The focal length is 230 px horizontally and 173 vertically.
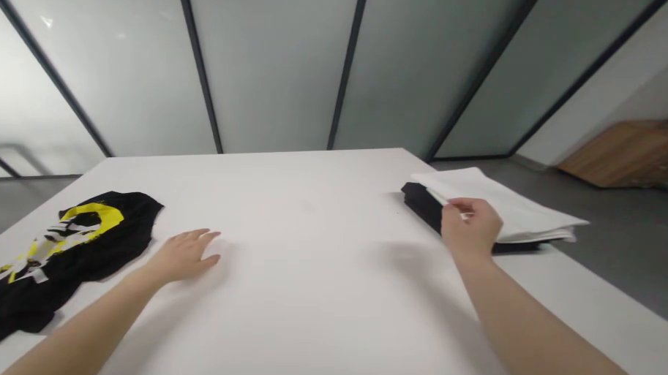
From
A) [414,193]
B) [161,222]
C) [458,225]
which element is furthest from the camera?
[414,193]

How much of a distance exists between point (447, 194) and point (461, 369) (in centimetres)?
42.9

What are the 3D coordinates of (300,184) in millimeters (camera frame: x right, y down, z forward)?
(-97, -10, 659)

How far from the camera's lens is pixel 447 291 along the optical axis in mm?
424

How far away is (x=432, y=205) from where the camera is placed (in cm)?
62.1

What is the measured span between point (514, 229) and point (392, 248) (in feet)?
0.700

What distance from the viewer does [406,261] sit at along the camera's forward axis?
469 mm

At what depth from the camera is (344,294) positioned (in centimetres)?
36.1

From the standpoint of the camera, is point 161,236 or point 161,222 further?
point 161,222

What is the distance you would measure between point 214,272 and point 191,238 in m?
0.093

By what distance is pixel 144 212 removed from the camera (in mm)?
473

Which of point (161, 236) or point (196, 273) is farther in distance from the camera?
point (161, 236)

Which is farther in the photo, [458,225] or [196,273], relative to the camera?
[458,225]

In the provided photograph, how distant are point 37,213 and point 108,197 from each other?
0.177 m

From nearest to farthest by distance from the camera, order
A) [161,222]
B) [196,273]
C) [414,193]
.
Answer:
[196,273] → [161,222] → [414,193]

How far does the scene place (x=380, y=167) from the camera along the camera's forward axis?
0.829 m

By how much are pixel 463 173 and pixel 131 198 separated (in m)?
0.891

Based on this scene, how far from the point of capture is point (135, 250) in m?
0.362

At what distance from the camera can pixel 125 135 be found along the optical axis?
164.0 centimetres

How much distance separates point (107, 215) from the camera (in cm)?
43.6

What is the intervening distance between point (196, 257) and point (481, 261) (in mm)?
418

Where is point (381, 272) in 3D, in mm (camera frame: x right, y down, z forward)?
(84, 205, 431)

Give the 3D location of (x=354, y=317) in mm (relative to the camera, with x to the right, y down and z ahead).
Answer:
(33, 261, 335)
